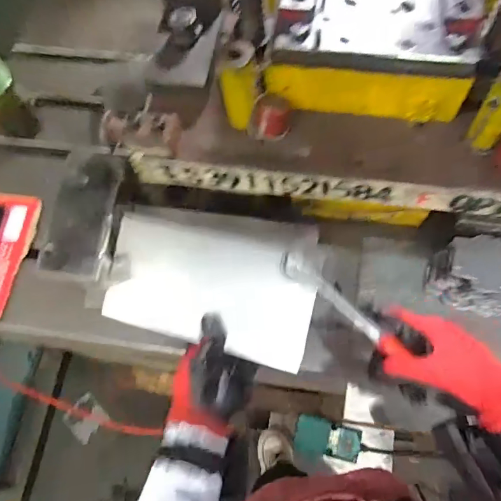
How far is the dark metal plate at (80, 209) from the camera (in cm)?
49.8
